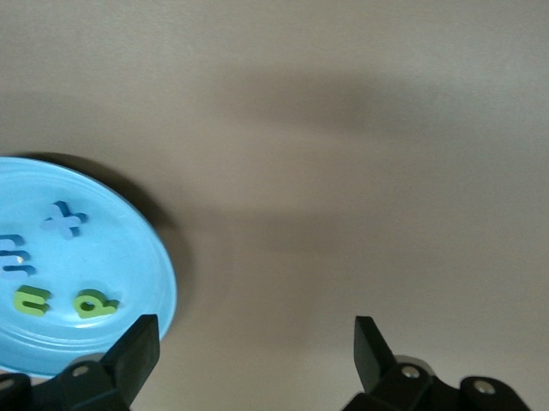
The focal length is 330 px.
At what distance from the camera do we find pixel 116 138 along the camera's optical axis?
0.234 metres

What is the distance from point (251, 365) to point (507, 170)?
0.956ft

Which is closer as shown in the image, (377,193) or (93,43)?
(93,43)

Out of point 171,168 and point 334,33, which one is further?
point 171,168

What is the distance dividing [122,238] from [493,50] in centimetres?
30.4

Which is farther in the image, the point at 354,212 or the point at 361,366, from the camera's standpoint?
the point at 354,212

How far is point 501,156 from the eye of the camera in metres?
0.260

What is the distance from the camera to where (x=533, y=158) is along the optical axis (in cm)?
26.3

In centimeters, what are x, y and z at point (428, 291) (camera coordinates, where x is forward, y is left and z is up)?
(31.0, -14.2, -7.7)

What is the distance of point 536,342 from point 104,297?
43.2cm

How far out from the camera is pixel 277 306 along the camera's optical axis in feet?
1.002

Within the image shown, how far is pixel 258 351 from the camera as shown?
32.7 centimetres

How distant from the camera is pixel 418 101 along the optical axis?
9.38 inches

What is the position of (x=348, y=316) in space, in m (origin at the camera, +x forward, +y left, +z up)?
(0.316, -0.068, -0.102)

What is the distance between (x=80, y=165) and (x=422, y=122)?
0.253 m

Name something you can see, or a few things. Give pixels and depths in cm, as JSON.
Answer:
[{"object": "blue plate", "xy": [159, 266], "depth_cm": 26.9}]

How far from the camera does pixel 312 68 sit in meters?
0.224

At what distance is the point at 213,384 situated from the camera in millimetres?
342
